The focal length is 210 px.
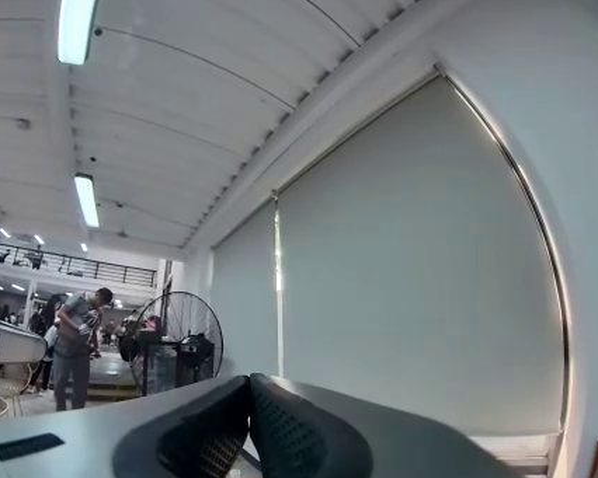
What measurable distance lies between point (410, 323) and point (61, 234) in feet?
19.06

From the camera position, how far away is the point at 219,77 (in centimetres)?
151.3

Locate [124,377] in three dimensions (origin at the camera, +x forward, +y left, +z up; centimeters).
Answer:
(260.9, 321.0, -264.7)

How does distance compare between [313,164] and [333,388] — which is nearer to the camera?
[333,388]

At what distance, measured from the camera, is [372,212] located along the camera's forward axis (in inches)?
59.04

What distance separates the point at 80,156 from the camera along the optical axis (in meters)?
1.66

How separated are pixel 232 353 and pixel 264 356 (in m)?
0.75

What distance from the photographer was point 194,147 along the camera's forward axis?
212.0 centimetres

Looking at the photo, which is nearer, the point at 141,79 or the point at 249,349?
the point at 141,79

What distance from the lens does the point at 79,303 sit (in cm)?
162.5

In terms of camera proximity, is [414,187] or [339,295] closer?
[414,187]

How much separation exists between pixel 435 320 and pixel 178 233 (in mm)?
4227

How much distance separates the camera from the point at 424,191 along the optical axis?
1252 mm

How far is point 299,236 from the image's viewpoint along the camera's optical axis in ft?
6.64

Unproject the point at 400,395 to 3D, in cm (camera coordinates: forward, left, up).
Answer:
(99.6, -61.9, -84.7)

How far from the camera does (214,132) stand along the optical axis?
2013mm

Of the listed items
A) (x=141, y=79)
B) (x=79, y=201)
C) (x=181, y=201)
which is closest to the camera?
(x=141, y=79)

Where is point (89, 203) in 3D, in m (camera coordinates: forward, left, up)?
(1.945, 2.705, 0.566)

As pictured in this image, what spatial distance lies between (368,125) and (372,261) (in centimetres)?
110.5

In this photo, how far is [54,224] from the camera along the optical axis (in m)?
2.56

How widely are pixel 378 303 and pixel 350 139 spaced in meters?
1.34

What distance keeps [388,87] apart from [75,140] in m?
3.11

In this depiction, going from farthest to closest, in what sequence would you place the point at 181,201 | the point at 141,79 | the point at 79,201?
the point at 181,201, the point at 79,201, the point at 141,79
